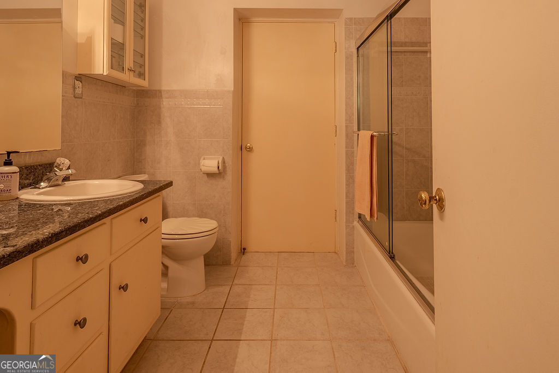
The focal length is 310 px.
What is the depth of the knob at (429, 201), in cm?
86.4
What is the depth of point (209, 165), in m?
2.348
